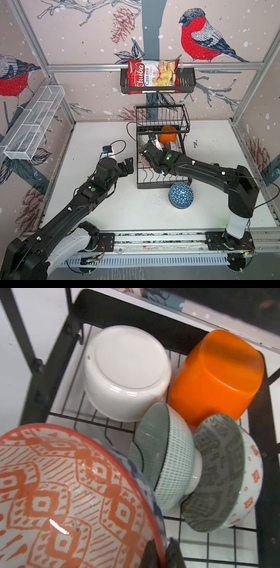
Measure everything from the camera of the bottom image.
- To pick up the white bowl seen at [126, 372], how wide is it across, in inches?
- approximately 3.9 inches
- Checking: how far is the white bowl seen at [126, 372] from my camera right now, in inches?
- approximately 9.2 inches
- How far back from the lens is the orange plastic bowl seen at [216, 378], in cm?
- approximately 23.3 centimetres
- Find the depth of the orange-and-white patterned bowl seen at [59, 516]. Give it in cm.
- approximately 14.2 centimetres
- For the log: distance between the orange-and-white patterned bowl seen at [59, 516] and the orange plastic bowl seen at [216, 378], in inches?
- approximately 7.6 inches
